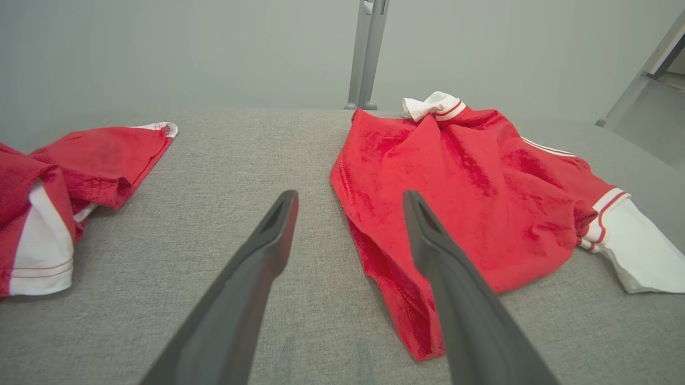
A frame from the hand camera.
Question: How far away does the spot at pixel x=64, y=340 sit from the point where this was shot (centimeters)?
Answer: 15.3 centimeters

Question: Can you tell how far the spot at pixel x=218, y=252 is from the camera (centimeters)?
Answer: 20.8 centimeters

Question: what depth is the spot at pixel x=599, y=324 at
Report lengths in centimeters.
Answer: 20.1 centimeters

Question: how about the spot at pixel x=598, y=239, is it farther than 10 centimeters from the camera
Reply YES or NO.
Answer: YES

